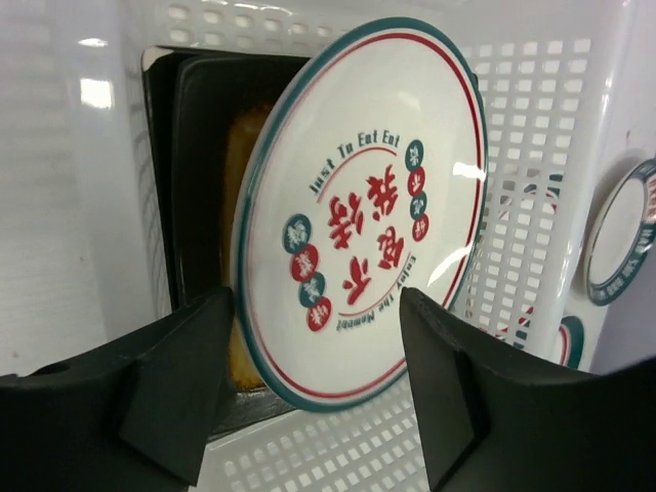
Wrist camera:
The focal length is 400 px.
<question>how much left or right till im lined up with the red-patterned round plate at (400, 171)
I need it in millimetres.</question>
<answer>right 43 millimetres</answer>
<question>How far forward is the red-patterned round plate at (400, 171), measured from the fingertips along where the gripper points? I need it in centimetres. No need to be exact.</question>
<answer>~9 centimetres</answer>
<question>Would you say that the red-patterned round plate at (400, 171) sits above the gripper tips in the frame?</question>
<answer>yes</answer>
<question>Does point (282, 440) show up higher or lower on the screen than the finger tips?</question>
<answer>lower</answer>
